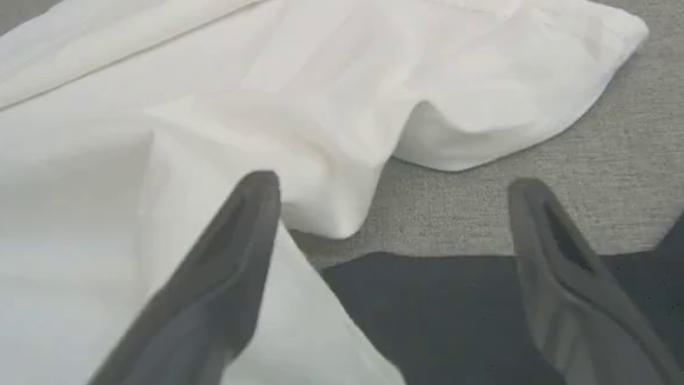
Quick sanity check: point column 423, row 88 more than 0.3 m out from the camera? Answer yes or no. no
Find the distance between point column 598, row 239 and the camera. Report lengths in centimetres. 17.3 cm
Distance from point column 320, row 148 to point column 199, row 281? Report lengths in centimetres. 11.6 cm
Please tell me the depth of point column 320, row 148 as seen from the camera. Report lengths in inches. 7.7 in
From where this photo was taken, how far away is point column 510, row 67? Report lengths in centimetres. 20.2 cm
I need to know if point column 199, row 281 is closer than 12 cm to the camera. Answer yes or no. yes
